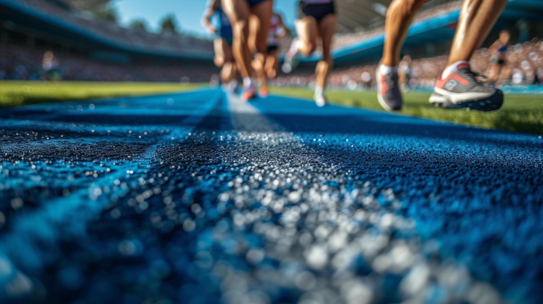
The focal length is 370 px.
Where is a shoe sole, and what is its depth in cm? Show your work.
Pixel: (471, 104)
Edges: (429, 101), (503, 102)
Apparent size = sqrt((503 - 429)**2 + (102 - 101)**2) = 74 px
Real size ~ 27.1 cm
Distance = focal length * real size / apparent size = 370 * 27.1 / 74 = 135.5 cm
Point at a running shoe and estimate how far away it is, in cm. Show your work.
Pixel: (465, 91)
Edges: (434, 87), (503, 97)
Apparent size = sqrt((503 - 434)**2 + (97 - 87)**2) = 70 px
Real size ~ 25.9 cm
Distance = focal length * real size / apparent size = 370 * 25.9 / 70 = 136.9 cm
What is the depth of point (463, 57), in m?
1.42
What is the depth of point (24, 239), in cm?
50.1
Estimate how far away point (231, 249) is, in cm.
50.4
